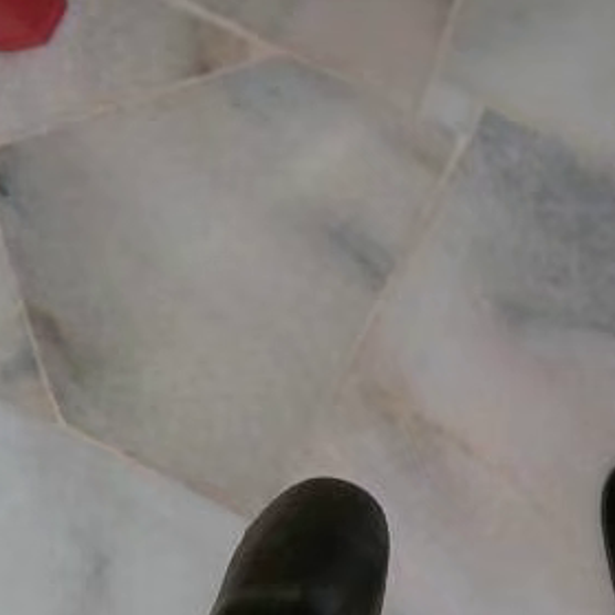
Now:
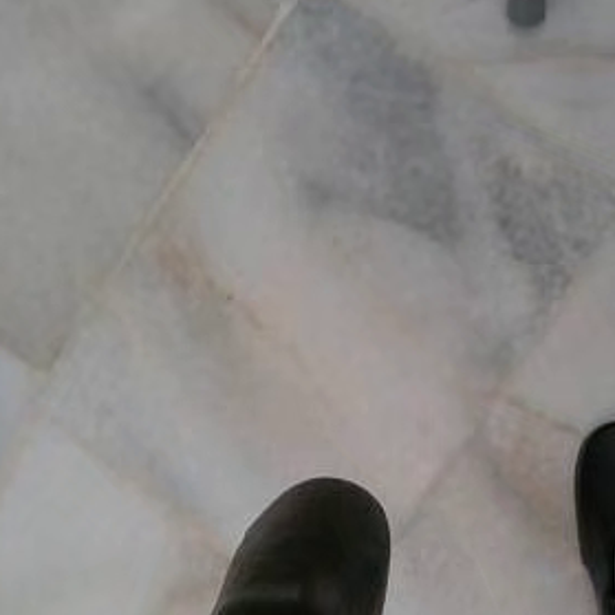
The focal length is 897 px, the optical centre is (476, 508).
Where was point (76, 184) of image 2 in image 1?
[272, 334]
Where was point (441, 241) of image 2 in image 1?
out of view
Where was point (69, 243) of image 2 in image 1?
[271, 393]
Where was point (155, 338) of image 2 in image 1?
[367, 475]
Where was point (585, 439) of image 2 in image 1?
out of view
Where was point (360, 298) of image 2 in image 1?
[569, 412]
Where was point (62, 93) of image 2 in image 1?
[251, 248]
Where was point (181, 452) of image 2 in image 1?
[405, 586]
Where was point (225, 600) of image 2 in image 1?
on the gripper
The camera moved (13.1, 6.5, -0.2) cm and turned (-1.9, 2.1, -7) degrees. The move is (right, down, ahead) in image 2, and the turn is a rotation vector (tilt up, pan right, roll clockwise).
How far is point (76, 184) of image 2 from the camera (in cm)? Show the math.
In image 1: (272, 334)
Lens distortion: small
Without the rotation = (272, 334) rotated by (1.9, -2.1, 7) degrees = (261, 275)
Disparity in x = 261 - 76 = 185 px
Pixels from centre = 261 - 476 = -215 px
Depth = (focal length * move right - pixels from centre * move ahead) / disparity = (897 * 13.1 - (-215) * (-0.2)) / 185 = (11750.7 - 43) / 185 = 11707.7 / 185 = 63.3 cm
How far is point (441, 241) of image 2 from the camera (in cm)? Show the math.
In image 1: out of view, so can't triangulate
Estimated depth ≈ 61.5 cm
